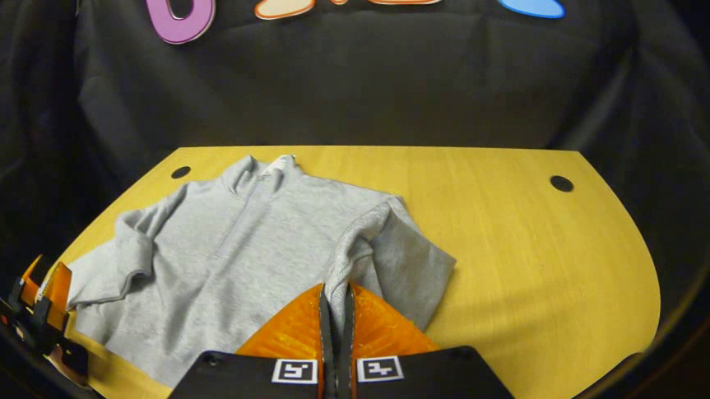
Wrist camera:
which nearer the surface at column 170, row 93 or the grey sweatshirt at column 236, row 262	the grey sweatshirt at column 236, row 262
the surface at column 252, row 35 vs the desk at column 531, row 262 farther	the surface at column 252, row 35
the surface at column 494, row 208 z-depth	0.413 metres
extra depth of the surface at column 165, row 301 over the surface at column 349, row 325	0.173 metres
